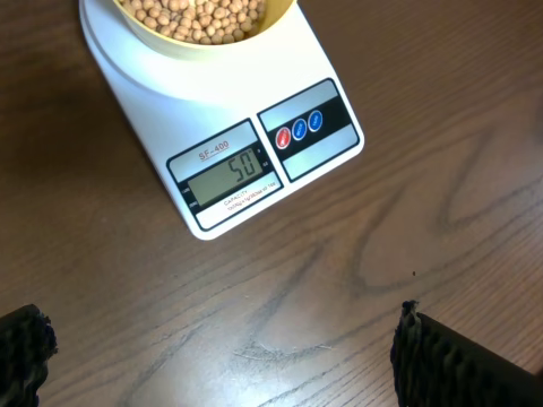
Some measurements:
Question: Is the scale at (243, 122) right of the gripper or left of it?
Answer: right

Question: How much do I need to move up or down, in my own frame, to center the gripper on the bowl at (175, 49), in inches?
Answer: up by 2.4 inches

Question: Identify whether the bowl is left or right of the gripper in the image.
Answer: left

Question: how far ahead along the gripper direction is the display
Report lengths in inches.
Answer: around 6.6 inches

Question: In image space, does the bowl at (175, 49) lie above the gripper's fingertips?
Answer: yes

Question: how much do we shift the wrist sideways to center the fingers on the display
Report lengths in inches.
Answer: right by 0.4 inches

